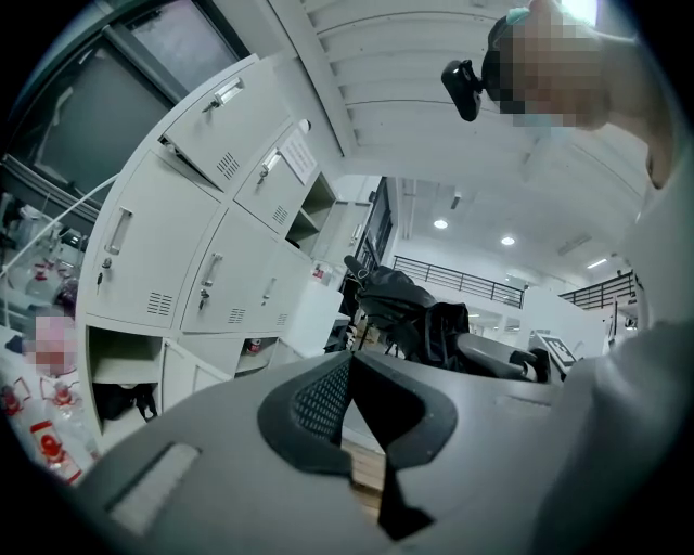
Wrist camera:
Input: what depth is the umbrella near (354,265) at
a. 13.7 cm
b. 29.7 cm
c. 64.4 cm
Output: b
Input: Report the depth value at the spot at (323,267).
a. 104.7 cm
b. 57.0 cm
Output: a
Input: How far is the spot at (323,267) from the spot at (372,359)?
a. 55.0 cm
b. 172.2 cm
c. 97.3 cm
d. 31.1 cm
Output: c
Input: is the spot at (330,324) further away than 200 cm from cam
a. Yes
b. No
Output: b
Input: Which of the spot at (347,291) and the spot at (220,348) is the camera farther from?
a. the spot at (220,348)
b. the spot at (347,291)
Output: b
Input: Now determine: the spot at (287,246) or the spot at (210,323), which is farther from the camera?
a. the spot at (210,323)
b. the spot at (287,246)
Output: b
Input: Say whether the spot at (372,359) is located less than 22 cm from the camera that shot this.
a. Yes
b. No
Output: a
